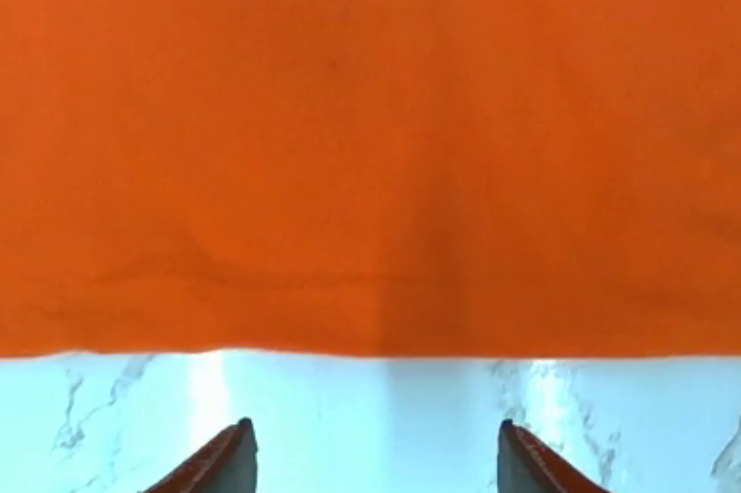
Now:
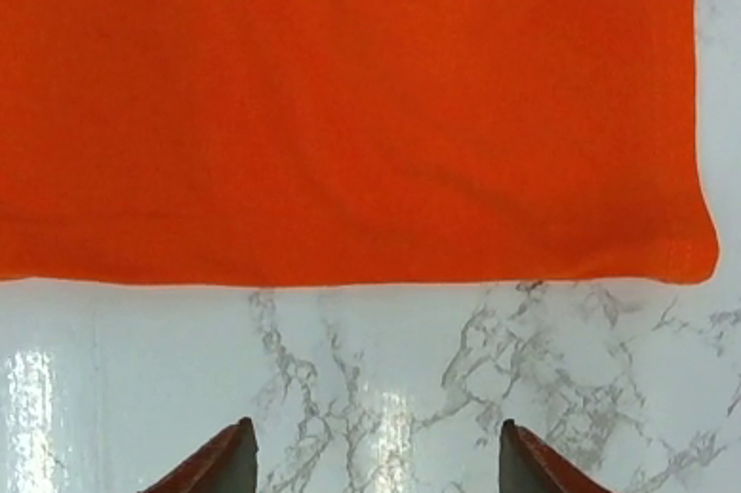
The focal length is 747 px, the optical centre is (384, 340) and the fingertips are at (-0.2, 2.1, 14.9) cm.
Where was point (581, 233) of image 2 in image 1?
out of view
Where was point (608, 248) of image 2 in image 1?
out of view
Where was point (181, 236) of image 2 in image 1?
[417, 302]
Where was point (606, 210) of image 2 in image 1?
out of view
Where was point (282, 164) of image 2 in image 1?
[535, 216]
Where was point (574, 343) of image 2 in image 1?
out of view
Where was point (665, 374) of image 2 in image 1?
out of view
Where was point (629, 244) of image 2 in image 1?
out of view
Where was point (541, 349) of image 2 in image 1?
out of view
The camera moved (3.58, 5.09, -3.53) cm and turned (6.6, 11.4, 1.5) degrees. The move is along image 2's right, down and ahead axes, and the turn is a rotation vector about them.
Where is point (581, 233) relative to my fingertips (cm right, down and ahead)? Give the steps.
In image 1: out of view, so can't triangulate
Depth ≈ 28.0 cm
Right of the camera = (x - centre x) · depth / focal length = (581 - 384) · 28.0 / 747 = 7.4 cm
Down from the camera = (y - centre y) · depth / focal length = (233 - 340) · 28.0 / 747 = -4.0 cm
From the fingertips = (right, down, depth) - fingertips = (7.4, -4.0, 28.0) - (-0.2, 2.1, 14.9) = (7.6, -6.1, 13.1) cm
Is that point where the fingertips would close? no
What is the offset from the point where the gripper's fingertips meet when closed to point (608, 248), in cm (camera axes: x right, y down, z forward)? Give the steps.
In image 1: out of view, so can't triangulate
Depth ≈ 27.8 cm
Right of the camera = (x - centre x) · depth / focal length = (608 - 384) · 27.8 / 747 = 8.3 cm
Down from the camera = (y - centre y) · depth / focal length = (248 - 340) · 27.8 / 747 = -3.4 cm
From the fingertips = (right, down, depth) - fingertips = (8.3, -3.4, 27.8) - (-0.2, 2.1, 14.9) = (8.5, -5.5, 12.9) cm
Is that point where the fingertips would close? no
